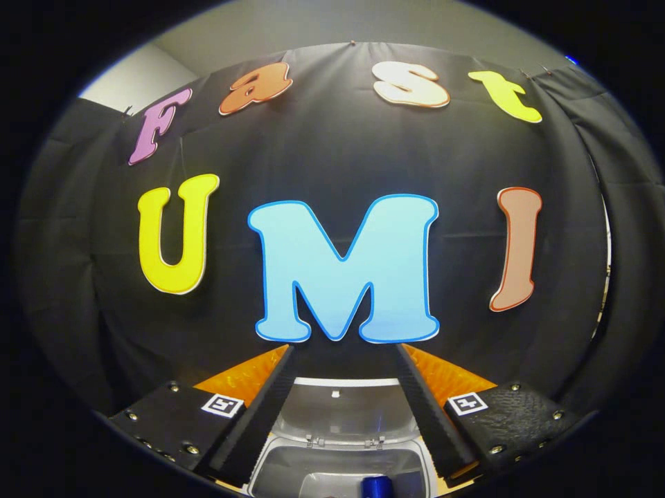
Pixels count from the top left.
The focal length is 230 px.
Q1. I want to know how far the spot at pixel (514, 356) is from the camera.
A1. Approximately 34.3 centimetres

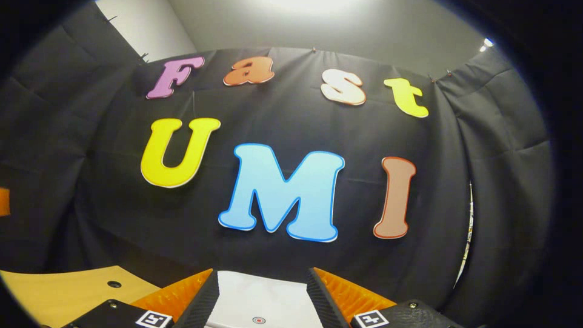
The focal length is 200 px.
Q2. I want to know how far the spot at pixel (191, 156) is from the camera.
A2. Approximately 56.6 centimetres

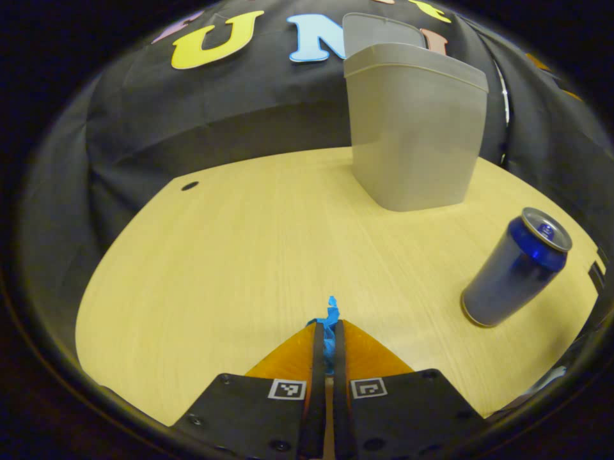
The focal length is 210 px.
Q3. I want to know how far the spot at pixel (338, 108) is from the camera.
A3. Approximately 57.6 centimetres

